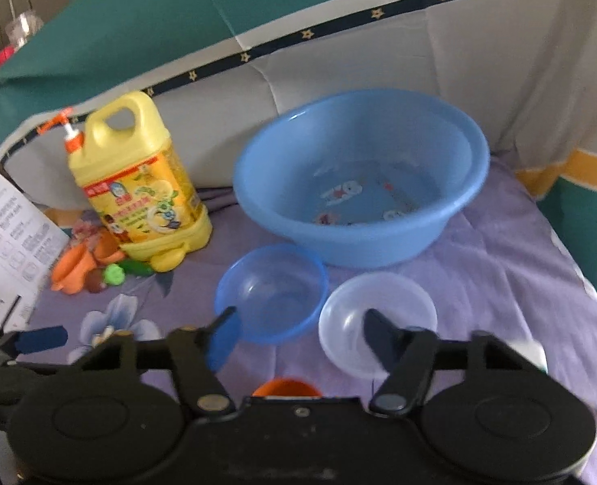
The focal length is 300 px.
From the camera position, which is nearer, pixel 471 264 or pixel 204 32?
pixel 471 264

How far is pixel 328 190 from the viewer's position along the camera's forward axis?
1.337 feet

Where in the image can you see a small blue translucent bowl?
[273,294]

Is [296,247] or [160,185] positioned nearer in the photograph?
[296,247]

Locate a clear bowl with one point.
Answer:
[379,294]

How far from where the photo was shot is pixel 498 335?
213 millimetres

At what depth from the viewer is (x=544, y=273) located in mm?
234

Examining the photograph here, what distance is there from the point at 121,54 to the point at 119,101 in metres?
0.179

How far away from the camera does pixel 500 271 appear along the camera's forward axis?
10.01 inches

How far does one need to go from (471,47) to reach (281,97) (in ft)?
0.937

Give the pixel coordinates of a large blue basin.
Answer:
[351,250]

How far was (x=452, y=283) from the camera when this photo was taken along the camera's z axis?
0.867 feet

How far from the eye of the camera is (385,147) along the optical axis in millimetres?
403

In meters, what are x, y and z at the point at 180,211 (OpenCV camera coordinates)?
(-0.150, -0.039, 0.360)

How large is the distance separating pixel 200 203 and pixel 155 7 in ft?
0.972

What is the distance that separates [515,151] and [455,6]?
0.252 metres

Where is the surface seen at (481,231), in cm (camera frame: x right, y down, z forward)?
(20.8, -1.3, 29.7)

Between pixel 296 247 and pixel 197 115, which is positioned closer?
pixel 296 247

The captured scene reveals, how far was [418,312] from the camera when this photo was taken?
22.7 cm

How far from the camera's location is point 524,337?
0.201 meters

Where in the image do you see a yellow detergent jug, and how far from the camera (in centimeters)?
(140,185), 32.2 centimeters
